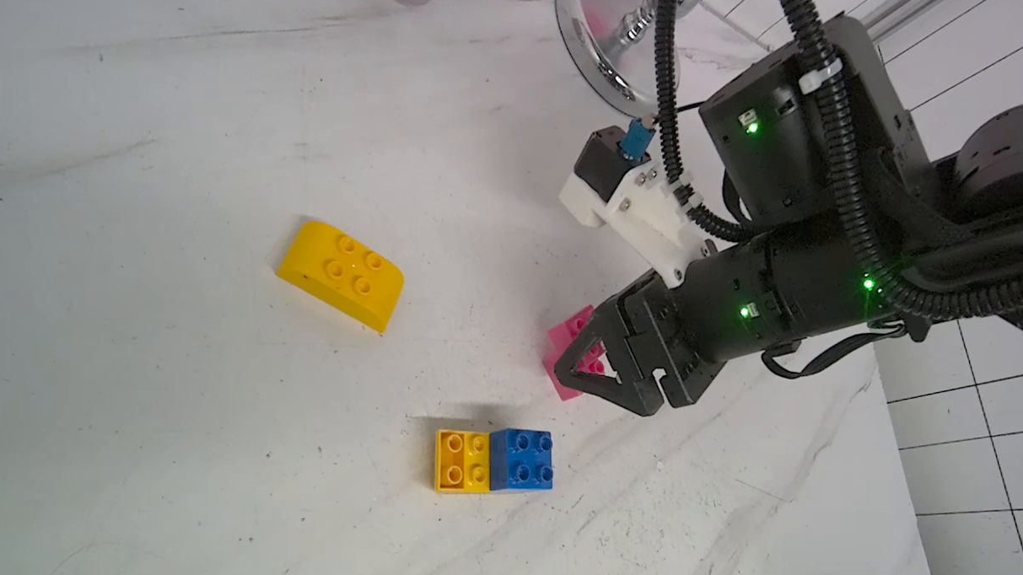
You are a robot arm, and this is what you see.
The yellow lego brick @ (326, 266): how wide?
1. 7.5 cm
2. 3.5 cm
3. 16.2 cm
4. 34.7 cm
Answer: 2
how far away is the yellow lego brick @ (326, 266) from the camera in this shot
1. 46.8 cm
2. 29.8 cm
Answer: 2
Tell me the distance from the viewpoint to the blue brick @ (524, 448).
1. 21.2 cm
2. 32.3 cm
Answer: 2
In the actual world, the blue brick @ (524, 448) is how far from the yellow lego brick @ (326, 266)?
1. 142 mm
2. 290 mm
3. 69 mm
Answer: 1
